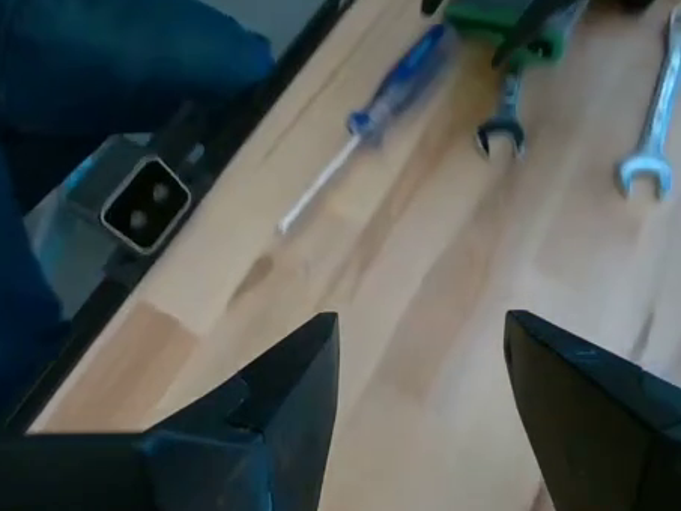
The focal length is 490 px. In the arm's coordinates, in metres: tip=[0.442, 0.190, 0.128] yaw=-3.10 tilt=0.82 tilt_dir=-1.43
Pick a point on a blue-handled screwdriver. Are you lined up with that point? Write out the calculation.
Blue-handled screwdriver: pixel (412, 74)
Spot straight below the gripper: (432, 412)
Gap right in the image: about -0.004 m
Gap up in the image: about 0.188 m
Image right, in the arm's axes = (cos(yaw), sin(yaw)) = (cos(-3.10), sin(-3.10)) = (-0.999, -0.042)
Image up, in the arm's axes = (-sin(yaw), cos(yaw)) = (0.042, -0.999)
Move = gap right * image right + gap up * image up = -0.004 * (-0.999, -0.042) + 0.188 * (0.042, -0.999) = (0.012, -0.188) m
Goal = tip + move = (0.442, 0.190) + (0.012, -0.188) = (0.454, 0.002) m
Length of the move = sqrt(0.012^2 + (-0.188)^2) = 0.188 m
Lined up (within 0.02 m)? 0.188 >= 0.02, so no
